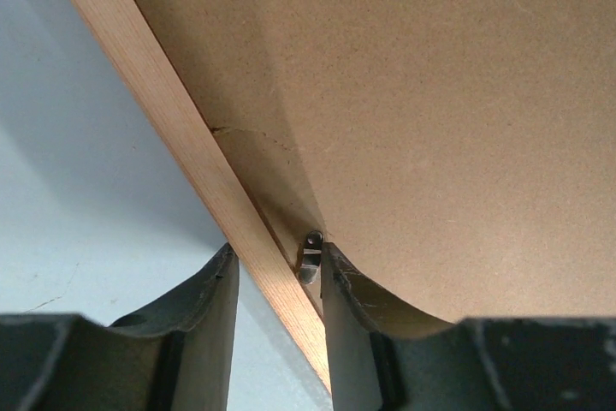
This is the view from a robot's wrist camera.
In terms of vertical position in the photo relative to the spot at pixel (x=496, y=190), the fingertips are further down.
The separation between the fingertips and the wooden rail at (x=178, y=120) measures 6.6 centimetres.
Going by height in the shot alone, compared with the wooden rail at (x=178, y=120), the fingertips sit lower.
